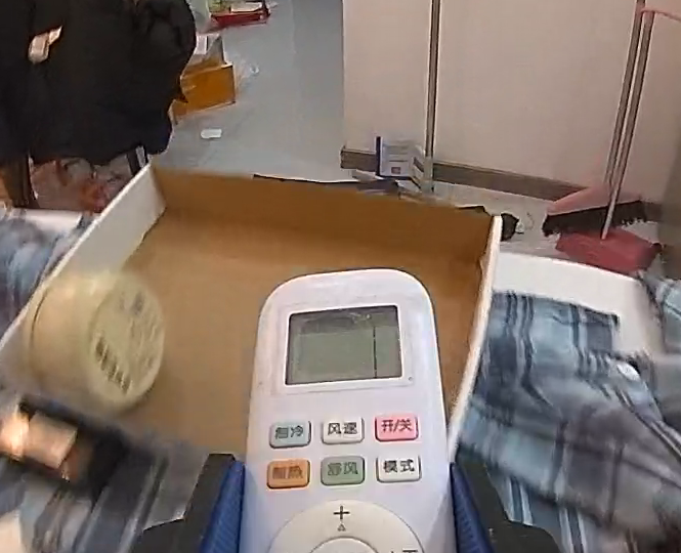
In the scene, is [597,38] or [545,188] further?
[545,188]

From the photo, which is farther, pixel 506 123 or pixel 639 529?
pixel 506 123

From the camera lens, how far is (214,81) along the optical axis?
2231 mm

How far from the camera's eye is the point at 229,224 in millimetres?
426

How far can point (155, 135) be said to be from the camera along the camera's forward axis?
1.609m

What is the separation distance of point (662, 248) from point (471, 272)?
4.493ft

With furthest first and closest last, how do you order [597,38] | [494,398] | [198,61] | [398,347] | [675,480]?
[198,61] → [597,38] → [494,398] → [675,480] → [398,347]

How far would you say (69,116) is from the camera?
4.549ft

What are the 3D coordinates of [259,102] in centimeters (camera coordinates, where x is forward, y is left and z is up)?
(230.2, 30.3, 65.6)

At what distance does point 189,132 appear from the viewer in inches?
84.63

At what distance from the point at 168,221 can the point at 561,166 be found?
4.772 feet

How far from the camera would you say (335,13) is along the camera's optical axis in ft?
10.264

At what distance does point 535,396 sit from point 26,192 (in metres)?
1.794

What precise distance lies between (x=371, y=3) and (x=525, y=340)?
144.0cm

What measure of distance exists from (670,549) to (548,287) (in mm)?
192

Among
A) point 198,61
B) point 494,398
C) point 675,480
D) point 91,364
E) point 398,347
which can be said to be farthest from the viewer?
point 198,61

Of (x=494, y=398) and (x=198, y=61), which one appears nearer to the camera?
(x=494, y=398)

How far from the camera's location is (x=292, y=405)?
12.7cm

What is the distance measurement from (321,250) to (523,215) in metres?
1.374

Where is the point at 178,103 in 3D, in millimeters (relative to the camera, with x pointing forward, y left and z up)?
(2197, 589, 636)

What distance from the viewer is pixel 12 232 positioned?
42.7 centimetres

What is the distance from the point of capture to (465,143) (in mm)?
1727

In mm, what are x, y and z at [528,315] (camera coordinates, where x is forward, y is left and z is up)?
(364, -112, -23)
